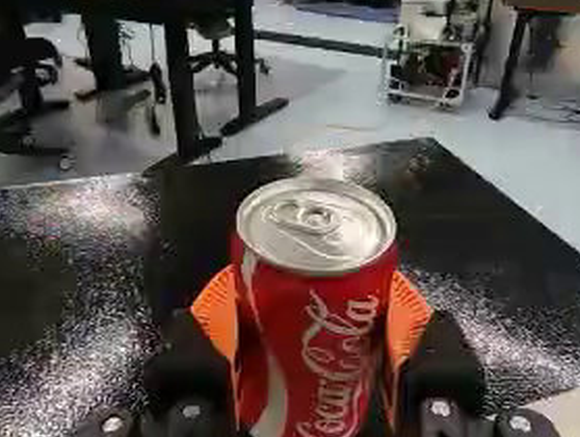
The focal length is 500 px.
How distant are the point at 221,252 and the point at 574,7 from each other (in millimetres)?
2754

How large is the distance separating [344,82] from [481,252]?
3160 mm

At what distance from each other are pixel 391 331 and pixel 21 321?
277mm

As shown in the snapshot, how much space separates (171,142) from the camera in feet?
8.230

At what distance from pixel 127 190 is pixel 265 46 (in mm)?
4008

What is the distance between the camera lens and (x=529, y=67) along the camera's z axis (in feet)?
9.857

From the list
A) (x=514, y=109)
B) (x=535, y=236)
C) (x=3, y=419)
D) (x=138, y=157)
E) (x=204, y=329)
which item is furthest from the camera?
(x=514, y=109)

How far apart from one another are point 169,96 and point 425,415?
3.165 m

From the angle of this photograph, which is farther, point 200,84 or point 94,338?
point 200,84

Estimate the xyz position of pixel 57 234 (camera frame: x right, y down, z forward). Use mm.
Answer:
(-191, 13, 417)

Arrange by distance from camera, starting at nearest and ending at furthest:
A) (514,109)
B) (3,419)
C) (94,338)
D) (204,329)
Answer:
(204,329) → (3,419) → (94,338) → (514,109)

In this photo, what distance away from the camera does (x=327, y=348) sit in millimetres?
171

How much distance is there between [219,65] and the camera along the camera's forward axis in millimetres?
3327

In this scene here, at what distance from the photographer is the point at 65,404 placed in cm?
28.4

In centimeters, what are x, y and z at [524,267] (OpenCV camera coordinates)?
(17.7, 3.7, 36.5)

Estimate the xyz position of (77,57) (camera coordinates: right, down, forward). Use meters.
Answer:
(-1.578, -1.202, 3.760)

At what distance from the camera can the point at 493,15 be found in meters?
2.896

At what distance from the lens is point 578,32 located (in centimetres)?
280.0

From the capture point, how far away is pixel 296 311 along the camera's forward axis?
6.42 inches

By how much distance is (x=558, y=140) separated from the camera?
8.373 ft

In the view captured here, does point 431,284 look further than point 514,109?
No

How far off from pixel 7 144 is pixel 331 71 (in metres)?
2.186

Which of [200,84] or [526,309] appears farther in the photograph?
[200,84]
